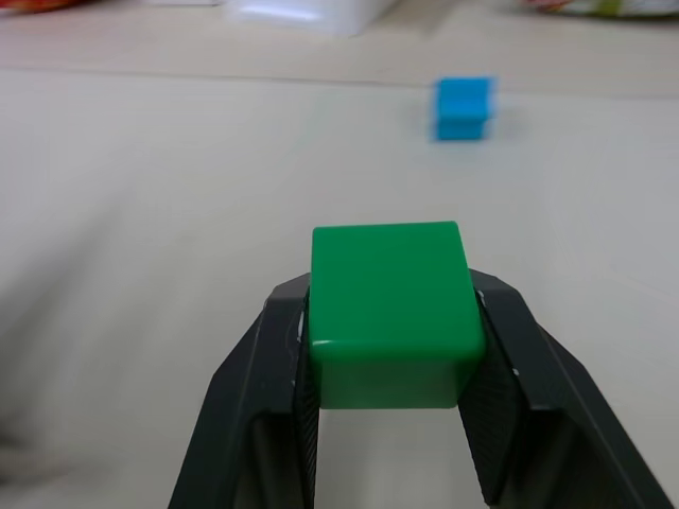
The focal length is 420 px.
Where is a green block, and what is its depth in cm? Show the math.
Location: (397, 341)
Edge pixels: (309, 320), (477, 313)
Size in the image = sqrt((477 - 309)^2 + (320 - 313)^2) = 168 px
Actual size: about 2.8 cm
Depth = focal length * actual size / size in the image = 420 * 2.8 / 168 = 7.0 cm
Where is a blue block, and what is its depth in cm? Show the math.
Location: (463, 111)
Edge pixels: (435, 108), (491, 108)
Size in the image = 491 - 435 = 56 px
Actual size: about 3.1 cm
Depth = focal length * actual size / size in the image = 420 * 3.1 / 56 = 23.2 cm
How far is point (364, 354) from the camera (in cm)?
6.8
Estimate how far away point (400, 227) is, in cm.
8.1
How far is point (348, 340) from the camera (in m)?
0.068
